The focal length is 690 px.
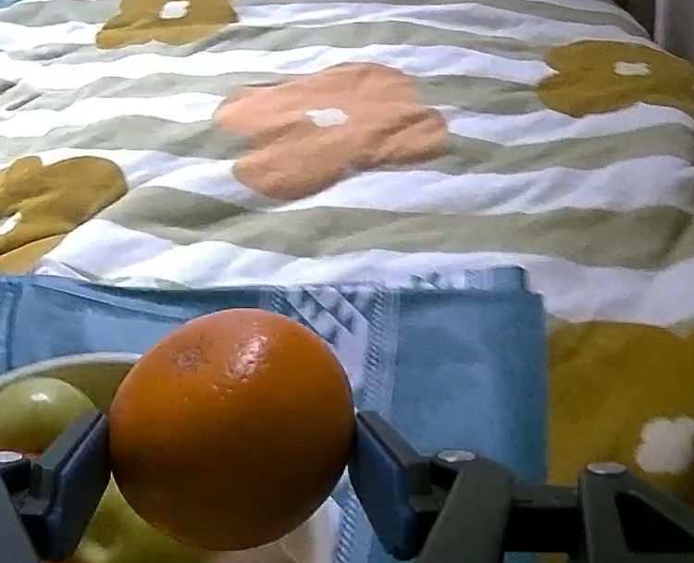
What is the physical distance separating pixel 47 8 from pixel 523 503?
1.359 m

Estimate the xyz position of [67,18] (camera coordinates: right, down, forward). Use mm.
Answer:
(-511, -498, 1151)

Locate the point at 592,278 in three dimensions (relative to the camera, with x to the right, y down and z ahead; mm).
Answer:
(228, -2, 610)

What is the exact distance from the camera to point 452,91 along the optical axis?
2.839ft

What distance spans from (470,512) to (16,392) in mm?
231

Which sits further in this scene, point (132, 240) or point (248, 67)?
point (248, 67)

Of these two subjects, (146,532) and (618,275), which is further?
(618,275)

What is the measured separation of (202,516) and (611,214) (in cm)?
62.0

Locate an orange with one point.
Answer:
(231, 429)

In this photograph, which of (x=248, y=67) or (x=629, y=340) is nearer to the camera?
(x=629, y=340)

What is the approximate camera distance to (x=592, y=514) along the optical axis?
0.083 meters

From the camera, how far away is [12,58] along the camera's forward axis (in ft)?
3.506

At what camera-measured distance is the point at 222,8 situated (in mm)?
1080

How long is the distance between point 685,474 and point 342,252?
385 mm

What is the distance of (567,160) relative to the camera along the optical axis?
0.734 meters

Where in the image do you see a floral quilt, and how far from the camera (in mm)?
[216, 138], 815 mm

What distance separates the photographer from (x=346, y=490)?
0.914 feet

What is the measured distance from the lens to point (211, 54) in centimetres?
98.9

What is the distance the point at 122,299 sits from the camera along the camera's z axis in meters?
0.372
